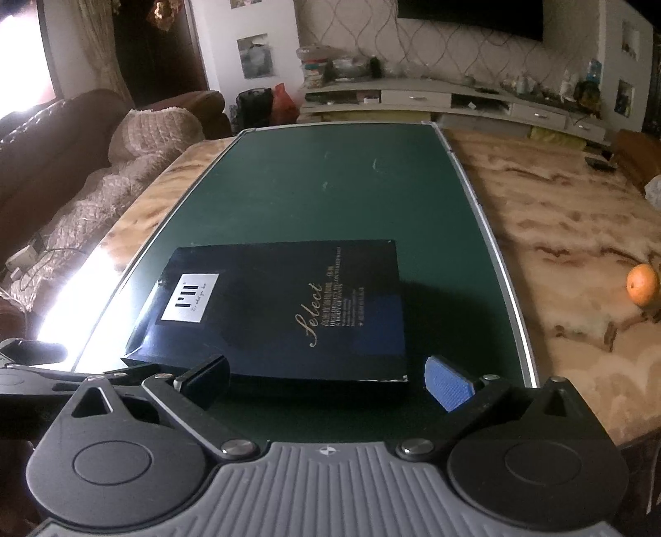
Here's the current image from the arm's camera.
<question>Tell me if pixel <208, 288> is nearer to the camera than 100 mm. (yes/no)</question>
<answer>no</answer>
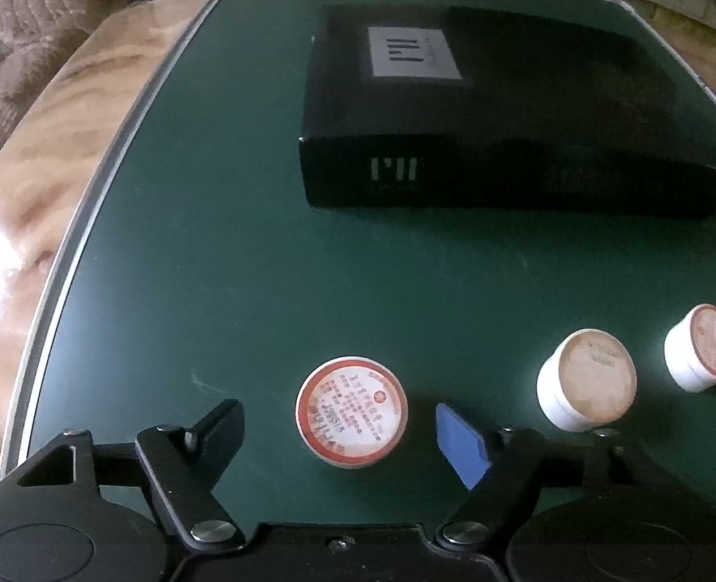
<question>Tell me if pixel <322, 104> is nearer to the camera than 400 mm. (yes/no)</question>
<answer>yes</answer>
